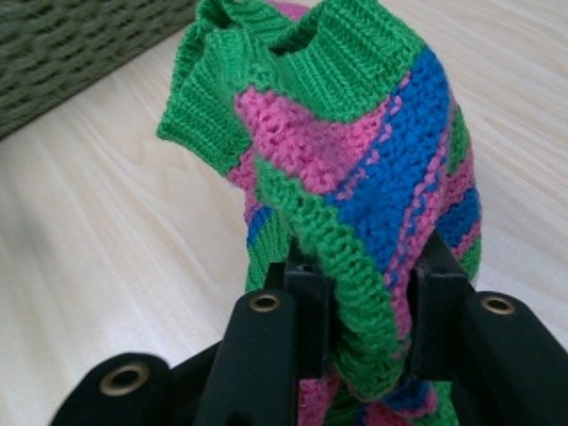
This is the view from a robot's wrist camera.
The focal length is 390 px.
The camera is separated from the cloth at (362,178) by 7.9 cm.
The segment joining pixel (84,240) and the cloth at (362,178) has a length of 23.5 cm.
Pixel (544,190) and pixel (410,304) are 17.7 cm apart.
